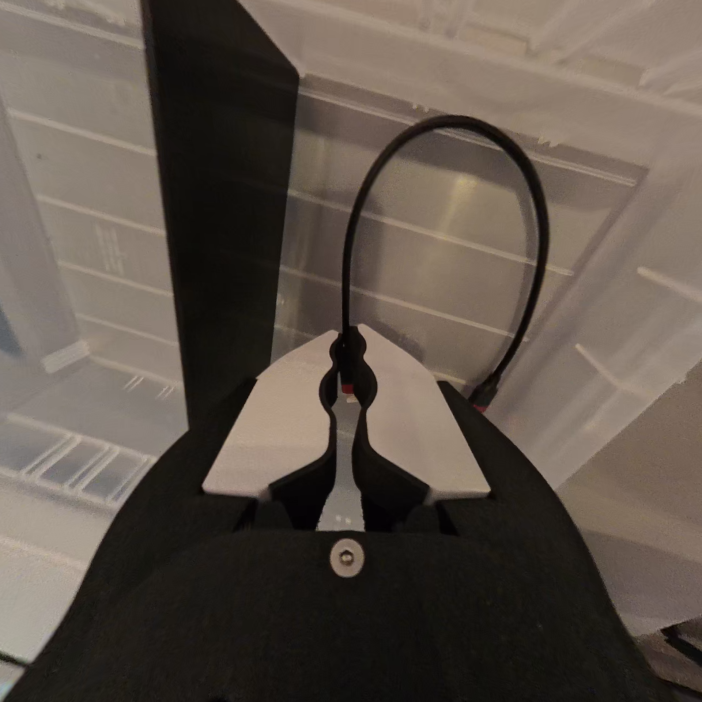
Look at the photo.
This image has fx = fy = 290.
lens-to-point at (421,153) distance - 11.4 cm
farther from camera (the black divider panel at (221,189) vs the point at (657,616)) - the point at (657,616)
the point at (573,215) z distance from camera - 11.6 cm
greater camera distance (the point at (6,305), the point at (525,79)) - the point at (6,305)
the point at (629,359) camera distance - 9.7 cm
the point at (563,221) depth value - 11.7 cm
